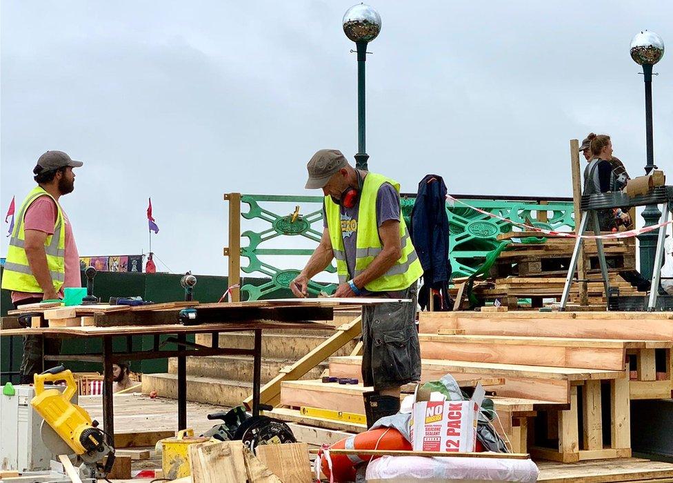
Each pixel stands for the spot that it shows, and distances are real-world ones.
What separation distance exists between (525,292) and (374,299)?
6684 millimetres

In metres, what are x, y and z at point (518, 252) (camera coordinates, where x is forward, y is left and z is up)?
(12.48, -2.32, -0.15)

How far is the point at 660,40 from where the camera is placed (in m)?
16.0

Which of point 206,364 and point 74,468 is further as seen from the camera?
point 206,364

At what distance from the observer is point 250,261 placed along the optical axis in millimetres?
14406

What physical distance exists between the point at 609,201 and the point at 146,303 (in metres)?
5.47

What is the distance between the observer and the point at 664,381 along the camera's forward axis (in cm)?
728

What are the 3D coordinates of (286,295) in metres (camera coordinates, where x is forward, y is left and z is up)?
(16.53, 0.84, -0.91)

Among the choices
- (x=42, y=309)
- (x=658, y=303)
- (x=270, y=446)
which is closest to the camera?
(x=270, y=446)

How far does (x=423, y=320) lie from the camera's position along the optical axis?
9750 mm

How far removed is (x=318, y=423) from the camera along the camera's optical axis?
8.09 metres

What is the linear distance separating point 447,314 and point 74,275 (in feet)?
11.6

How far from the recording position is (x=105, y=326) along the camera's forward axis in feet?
19.4

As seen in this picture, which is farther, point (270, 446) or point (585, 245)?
point (585, 245)

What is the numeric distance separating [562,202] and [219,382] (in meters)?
7.16

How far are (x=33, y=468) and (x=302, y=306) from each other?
1.91m

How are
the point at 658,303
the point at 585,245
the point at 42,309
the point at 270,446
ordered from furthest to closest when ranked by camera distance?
the point at 585,245
the point at 658,303
the point at 42,309
the point at 270,446

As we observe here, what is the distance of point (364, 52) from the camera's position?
1477cm

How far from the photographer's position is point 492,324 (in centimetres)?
889

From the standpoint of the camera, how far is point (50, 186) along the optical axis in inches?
304

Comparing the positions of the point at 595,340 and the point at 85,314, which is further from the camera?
the point at 595,340

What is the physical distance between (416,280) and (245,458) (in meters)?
1.76

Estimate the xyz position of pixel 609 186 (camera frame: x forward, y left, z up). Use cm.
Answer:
(1144, -319, 64)
